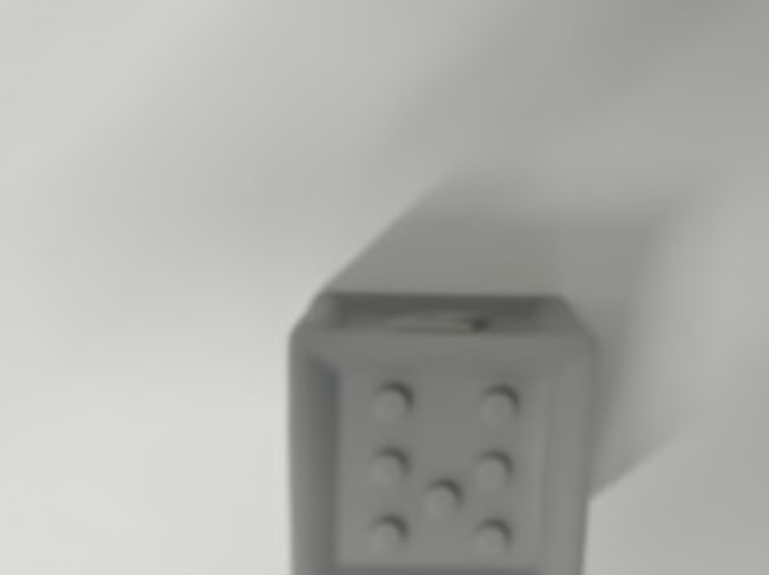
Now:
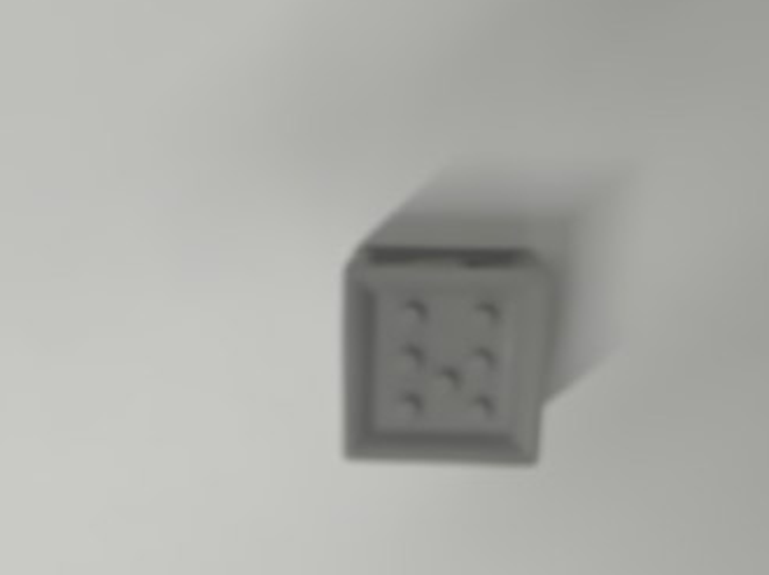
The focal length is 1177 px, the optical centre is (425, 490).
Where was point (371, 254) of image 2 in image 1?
[335, 306]
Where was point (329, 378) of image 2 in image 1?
[283, 473]
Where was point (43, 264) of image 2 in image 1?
out of view
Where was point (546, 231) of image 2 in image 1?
[584, 270]
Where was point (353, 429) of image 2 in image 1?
[307, 568]
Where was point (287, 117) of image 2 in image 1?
[217, 112]
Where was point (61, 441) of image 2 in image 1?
out of view
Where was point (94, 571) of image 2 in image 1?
out of view
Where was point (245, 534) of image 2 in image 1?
out of view
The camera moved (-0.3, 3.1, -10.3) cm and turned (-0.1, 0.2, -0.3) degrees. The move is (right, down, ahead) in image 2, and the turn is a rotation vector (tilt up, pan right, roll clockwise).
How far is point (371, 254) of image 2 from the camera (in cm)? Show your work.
Match in image 1: (335, 306)
Lens distortion: small
Corrected for the turn = (335, 306) rotated by (0.1, -0.2, 0.3) degrees = (332, 303)
Parallax in y = 303 - 254 = 49 px
Pixels from centre = 303 - 490 = -187 px
Depth = (focal length × move down - pixels from centre × move ahead) / parallax = (1177 × 3.1 - (-187) × (-10.3)) / 49 = (3648.7 - 1926.1) / 49 = 1722.6 / 49 = 35.2 cm
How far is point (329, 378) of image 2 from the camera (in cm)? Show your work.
Match in image 1: (283, 473)
Lens distortion: small
Corrected for the turn = (283, 473) rotated by (0.1, -0.2, 0.3) degrees = (279, 470)
Parallax in y = 470 - 378 = 92 px
Pixels from centre = 470 - 490 = -20 px
Depth = (focal length × move down - pixels from centre × move ahead) / parallax = (1177 × 3.1 - (-20) × (-10.3)) / 92 = (3648.7 - 206) / 92 = 3442.7 / 92 = 37.4 cm
